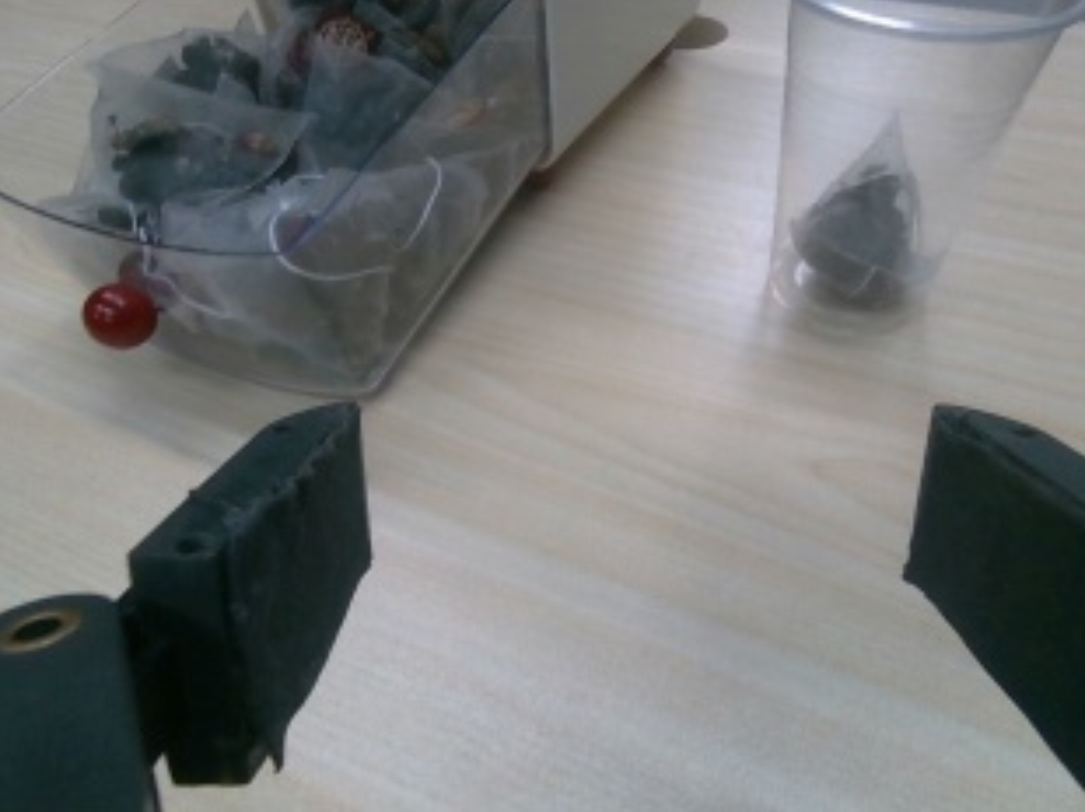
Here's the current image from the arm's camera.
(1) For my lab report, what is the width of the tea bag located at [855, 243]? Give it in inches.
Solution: 1.5 in.
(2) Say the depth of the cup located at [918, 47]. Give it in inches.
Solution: 6.4 in.
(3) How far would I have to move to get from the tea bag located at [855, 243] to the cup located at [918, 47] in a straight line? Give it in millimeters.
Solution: 57 mm.
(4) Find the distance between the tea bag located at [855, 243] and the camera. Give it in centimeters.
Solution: 20.9 cm.
